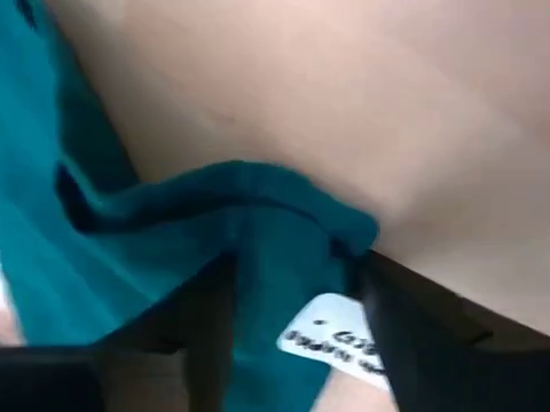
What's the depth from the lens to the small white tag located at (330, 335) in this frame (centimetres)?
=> It's 13.1 centimetres away.
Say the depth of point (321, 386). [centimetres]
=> Depth: 14.8 centimetres.
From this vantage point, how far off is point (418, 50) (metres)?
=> 0.075 metres.
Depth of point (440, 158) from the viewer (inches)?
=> 3.3 inches.
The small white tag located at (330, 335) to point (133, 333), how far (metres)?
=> Best guess: 0.086 metres.
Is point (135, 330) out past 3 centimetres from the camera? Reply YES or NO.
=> YES
